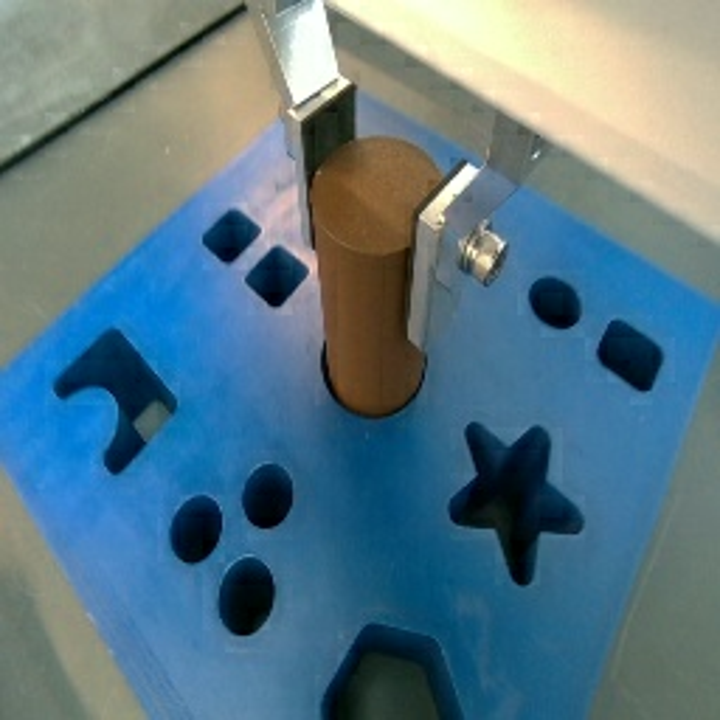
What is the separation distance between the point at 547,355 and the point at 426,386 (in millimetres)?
51

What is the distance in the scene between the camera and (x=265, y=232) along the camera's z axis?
0.213m

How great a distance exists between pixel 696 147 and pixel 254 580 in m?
0.151

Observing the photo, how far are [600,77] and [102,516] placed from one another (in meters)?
0.172

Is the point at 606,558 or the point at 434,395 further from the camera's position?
the point at 434,395

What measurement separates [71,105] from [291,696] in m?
0.356

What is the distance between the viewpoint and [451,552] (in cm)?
14.7

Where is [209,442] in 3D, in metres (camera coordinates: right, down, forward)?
(-0.054, 0.024, 0.166)

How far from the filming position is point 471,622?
13.7cm

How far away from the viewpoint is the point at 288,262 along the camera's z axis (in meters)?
0.211

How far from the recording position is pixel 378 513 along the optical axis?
0.501 ft

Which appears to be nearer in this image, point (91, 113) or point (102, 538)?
point (102, 538)

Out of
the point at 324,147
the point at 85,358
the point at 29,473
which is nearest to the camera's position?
the point at 324,147

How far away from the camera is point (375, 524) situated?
15.1cm

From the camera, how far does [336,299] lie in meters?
0.132

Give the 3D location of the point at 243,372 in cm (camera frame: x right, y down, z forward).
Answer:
(-4.4, 0.4, 17.9)

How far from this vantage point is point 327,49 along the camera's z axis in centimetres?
12.5

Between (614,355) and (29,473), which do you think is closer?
(29,473)

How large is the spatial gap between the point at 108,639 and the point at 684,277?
317mm

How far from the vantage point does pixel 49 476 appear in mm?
162

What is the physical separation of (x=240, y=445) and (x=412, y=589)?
0.240 ft

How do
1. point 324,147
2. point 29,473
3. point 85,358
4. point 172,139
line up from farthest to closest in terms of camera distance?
point 172,139 > point 85,358 > point 29,473 > point 324,147

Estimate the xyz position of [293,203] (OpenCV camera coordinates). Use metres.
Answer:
(-0.029, -0.059, 0.221)
